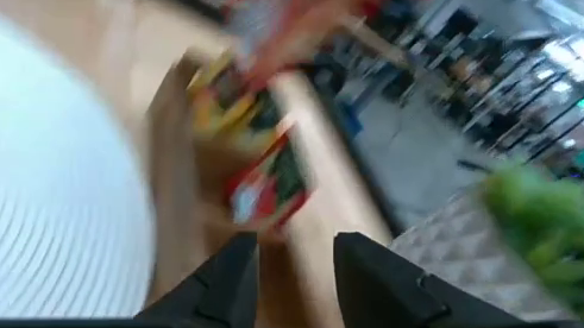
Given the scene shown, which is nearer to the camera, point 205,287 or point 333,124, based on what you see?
point 205,287

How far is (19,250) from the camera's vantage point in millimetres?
173

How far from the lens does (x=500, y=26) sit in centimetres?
439.8

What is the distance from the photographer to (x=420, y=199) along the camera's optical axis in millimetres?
3166

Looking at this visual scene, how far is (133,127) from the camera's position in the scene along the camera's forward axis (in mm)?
293

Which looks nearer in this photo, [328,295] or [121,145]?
[121,145]

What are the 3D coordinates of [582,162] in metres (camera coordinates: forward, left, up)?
(4.073, -2.891, 0.014)

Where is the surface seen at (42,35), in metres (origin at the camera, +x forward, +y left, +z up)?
(0.299, 0.205, 0.106)

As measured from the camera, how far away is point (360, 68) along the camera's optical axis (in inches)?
169.55

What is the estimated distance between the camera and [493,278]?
22.1cm

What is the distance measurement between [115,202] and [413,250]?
19.9 centimetres

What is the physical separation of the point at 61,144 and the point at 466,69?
4880mm

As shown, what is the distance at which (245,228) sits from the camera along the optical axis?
23.1 cm

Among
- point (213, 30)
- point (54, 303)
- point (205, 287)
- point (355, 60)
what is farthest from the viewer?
point (355, 60)

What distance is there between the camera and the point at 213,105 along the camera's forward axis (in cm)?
28.2

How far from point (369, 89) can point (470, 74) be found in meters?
1.991

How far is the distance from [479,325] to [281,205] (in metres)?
0.194

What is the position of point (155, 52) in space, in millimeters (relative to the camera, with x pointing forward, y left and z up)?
(400, 146, 118)

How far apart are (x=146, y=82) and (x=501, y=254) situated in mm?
309

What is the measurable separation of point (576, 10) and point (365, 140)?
9.194 feet

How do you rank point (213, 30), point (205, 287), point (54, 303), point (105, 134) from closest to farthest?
1. point (205, 287)
2. point (54, 303)
3. point (105, 134)
4. point (213, 30)

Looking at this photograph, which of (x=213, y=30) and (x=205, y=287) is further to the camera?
(x=213, y=30)

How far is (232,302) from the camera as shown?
62mm
